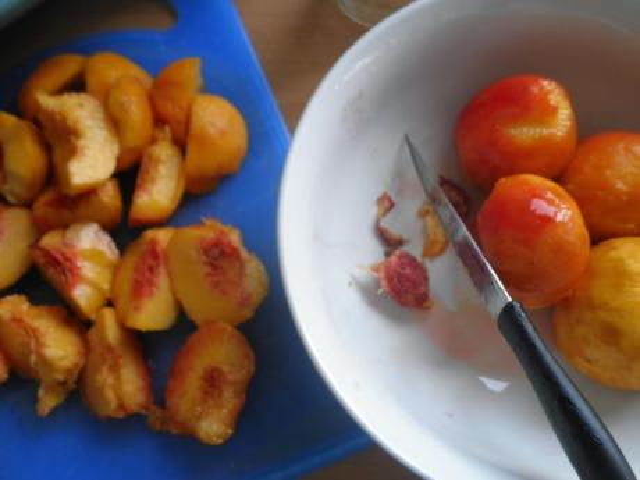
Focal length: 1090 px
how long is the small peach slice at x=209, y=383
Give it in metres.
0.058 m.
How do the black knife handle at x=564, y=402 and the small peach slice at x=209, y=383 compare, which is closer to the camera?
The black knife handle.
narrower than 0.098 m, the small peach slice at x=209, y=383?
Yes.
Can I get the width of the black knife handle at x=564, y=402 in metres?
0.016 m.
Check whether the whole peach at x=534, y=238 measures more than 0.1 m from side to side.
No.
